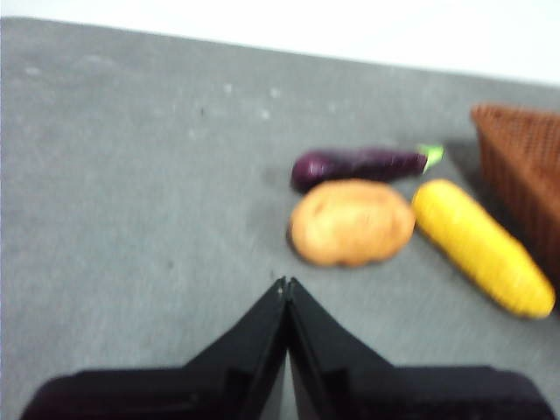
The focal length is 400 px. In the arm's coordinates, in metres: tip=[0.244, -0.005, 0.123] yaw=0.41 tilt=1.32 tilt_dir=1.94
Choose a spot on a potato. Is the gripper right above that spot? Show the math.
Potato: at (352, 221)
Where the gripper would land: below the picture
Offset right in the picture ≈ 0.055 m
Offset up in the picture ≈ 0.127 m
Picture right, in the arm's axes = (cos(yaw), sin(yaw)) = (cos(0.41), sin(0.41)) = (0.917, 0.399)
Picture up, in the arm's axes = (-sin(yaw), cos(yaw)) = (-0.399, 0.917)
Move = offset right × picture right + offset up × picture up = 0.055 × (0.917, 0.399) + 0.127 × (-0.399, 0.917) = (0.000, 0.138) m
Goal = tip + move = (0.244, -0.005) + (0.000, 0.138) = (0.244, 0.133) m
Length of the move = √(0.000² + 0.138²) = 0.138 m
Lined up (within 0.02 m)? 0.138 ≥ 0.02, so no
